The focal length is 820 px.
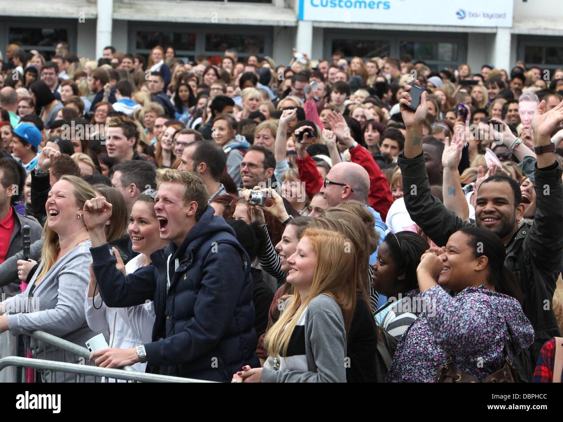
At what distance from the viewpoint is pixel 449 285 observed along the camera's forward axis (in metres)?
4.16

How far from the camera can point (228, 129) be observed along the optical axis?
8742mm

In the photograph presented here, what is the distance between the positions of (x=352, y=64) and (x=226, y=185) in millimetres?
10198

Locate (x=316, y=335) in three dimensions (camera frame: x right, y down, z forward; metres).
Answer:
(0.16, 0.56, 3.71)

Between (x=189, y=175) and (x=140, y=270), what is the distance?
595 mm

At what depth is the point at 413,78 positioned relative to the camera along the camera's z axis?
13680 mm

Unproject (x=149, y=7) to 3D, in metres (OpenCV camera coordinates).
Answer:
(-3.84, -5.91, 23.94)

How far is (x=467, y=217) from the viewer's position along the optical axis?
539 centimetres

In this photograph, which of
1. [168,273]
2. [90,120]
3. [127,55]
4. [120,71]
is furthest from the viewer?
[127,55]

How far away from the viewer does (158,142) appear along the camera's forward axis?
9.74 meters

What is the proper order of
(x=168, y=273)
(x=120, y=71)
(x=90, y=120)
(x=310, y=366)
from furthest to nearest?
(x=120, y=71), (x=90, y=120), (x=168, y=273), (x=310, y=366)

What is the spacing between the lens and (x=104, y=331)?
4.87 metres

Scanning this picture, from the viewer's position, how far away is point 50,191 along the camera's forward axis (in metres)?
5.12

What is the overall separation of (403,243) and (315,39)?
67.8 feet

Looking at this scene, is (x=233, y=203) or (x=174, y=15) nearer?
(x=233, y=203)

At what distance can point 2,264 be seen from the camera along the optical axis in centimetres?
577

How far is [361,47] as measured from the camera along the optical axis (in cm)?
2523

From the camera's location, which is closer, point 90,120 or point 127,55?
point 90,120

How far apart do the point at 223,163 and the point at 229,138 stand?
2392mm

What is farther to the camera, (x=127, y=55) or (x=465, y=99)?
(x=127, y=55)

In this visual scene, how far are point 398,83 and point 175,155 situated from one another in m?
7.22

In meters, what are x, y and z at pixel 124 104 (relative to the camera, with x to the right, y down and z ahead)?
(-2.28, -1.55, 11.98)

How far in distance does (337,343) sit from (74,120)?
641cm
